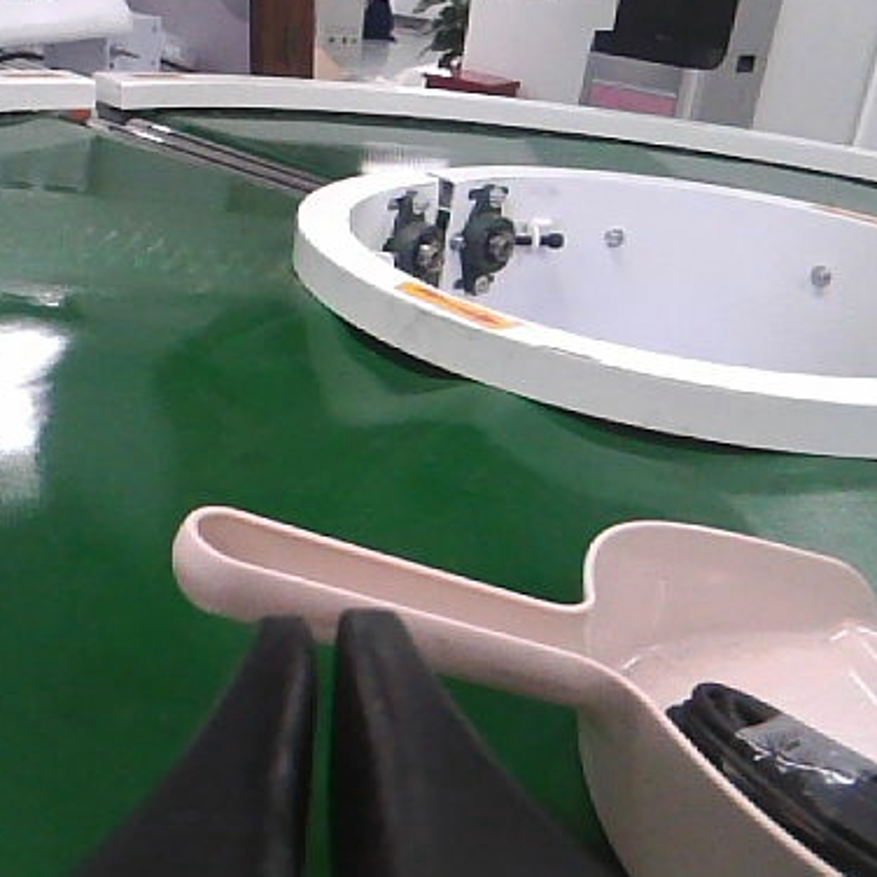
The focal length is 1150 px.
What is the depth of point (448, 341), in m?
0.67
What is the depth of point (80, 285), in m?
0.76
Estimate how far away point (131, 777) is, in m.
0.34
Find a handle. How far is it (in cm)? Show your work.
Location: (246, 567)
Opposite edges: (173, 546), (596, 663)
Apparent span = sqrt((596 - 173)^2 + (663 - 546)^2) = 439 px
True span ≈ 11.5 cm
Depth = focal length * true span / apparent span = 1150 * 11.5 / 439 = 30.1 cm
